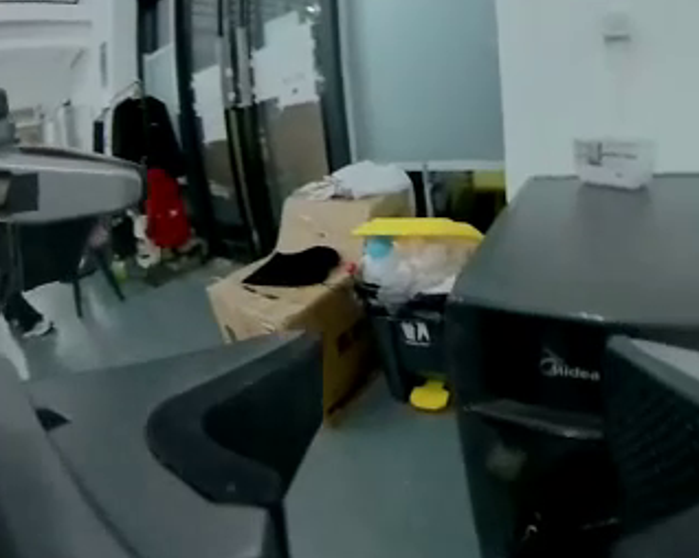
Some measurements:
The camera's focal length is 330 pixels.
What's the distance to pixel (385, 25) from the camera position? Reply in plain English.
Along the camera's viewing axis, pixel (385, 25) is 1290 mm out.
Does pixel (157, 185) or the yellow-lidded bin near (416, 236) sit farther from the camera? Reply in plain English.
When pixel (157, 185) and the yellow-lidded bin near (416, 236) are compared by camera distance, the farther is pixel (157, 185).
Can you estimate how far pixel (546, 102) is from the yellow-lidded bin near (416, 236)? Reply in plain English.
Straight-line distance, the yellow-lidded bin near (416, 236) to pixel (546, 102): 588 mm.
Depth reading at pixel (656, 192)? Reply in plain English.
Pixel (656, 192) lies at roughly 354 mm from the camera.
Need the farther of pixel (546, 102) and pixel (686, 196) from the camera. Reply in plain English.
Between pixel (546, 102) and pixel (686, 196), the one lying at greater depth is pixel (546, 102).
